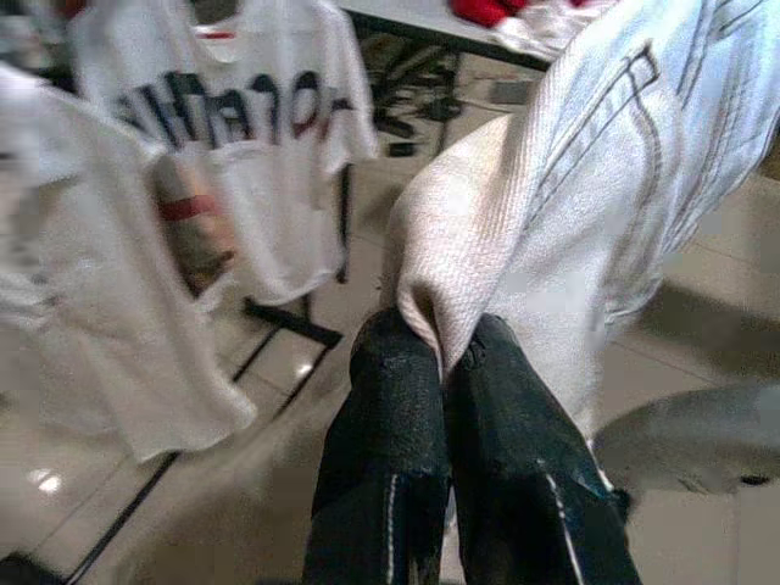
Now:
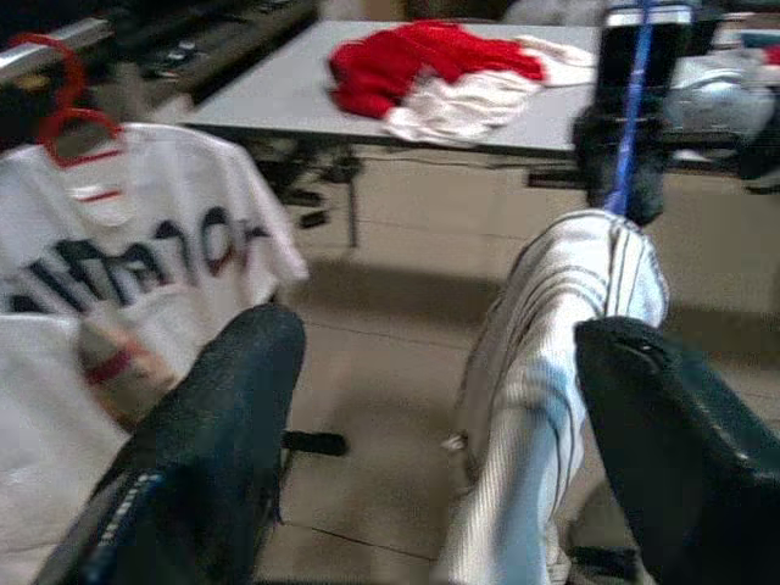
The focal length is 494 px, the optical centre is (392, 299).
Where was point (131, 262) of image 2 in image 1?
[226, 108]
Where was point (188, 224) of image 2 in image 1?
[282, 83]
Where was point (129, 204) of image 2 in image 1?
[238, 48]
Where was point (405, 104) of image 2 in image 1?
[519, 15]
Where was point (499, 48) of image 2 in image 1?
out of view
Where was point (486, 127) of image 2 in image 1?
hidden
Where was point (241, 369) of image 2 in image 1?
on the gripper
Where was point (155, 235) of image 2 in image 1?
[252, 86]
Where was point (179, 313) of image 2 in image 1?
[256, 170]
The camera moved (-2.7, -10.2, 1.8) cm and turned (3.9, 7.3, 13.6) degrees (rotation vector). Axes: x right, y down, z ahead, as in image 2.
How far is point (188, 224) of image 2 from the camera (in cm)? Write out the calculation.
Same point in image 1: (282, 83)
Lens distortion: small
Corrected for the turn = (282, 83) rotated by (-3.9, -7.3, -13.6) degrees = (172, 153)
Disparity in y = 153 - 224 = -71 px
Pixels from centre = 153 - 299 = -146 px
Depth = (focal length × move down - pixels from centre × move ahead) / disparity = (494 × (-10.2) - (-146) × 1.8) / (-71) = (-5038.8 - (-262.8)) / (-71) = -4776 / (-71) = 67.3 cm
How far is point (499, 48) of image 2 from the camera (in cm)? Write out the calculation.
Same point in image 1: out of view, so can't triangulate
Depth by eye ≈ 88.1 cm
